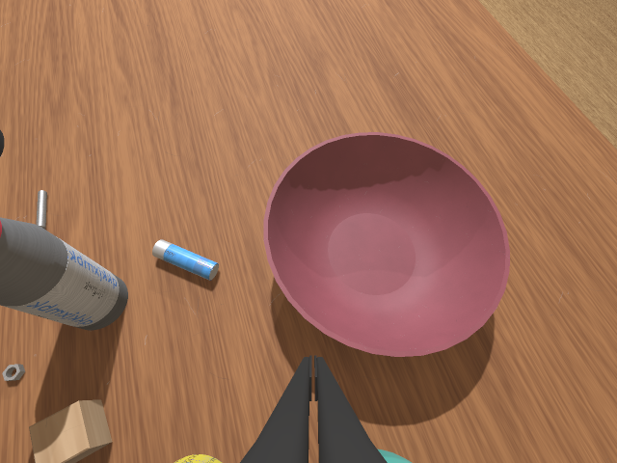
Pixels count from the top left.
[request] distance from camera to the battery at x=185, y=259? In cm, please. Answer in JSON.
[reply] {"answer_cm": 24.7}
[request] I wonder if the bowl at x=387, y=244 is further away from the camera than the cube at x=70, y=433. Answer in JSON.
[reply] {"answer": true}
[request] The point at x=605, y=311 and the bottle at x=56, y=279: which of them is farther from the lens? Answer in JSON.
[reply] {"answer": "point at x=605, y=311"}
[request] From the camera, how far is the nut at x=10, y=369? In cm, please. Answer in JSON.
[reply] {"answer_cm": 21.9}
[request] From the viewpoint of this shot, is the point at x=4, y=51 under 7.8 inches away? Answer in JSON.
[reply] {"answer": false}
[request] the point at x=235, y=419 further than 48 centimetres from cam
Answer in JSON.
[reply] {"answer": false}
